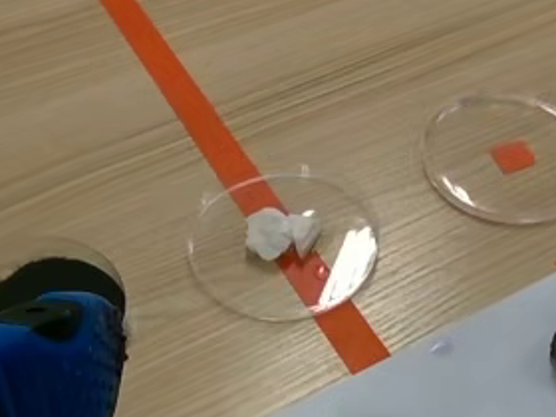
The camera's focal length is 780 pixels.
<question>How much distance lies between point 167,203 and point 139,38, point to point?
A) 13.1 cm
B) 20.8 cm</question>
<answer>A) 13.1 cm</answer>
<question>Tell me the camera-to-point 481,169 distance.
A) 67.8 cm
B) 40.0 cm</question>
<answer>B) 40.0 cm</answer>
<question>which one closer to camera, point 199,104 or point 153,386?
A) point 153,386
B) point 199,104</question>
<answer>A) point 153,386</answer>
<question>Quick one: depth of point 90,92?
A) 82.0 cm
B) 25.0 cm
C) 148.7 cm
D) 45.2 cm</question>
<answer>D) 45.2 cm</answer>
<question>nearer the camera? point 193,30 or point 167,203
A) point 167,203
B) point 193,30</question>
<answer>A) point 167,203</answer>
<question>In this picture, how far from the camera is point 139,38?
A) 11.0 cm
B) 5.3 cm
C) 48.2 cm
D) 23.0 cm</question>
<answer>C) 48.2 cm</answer>
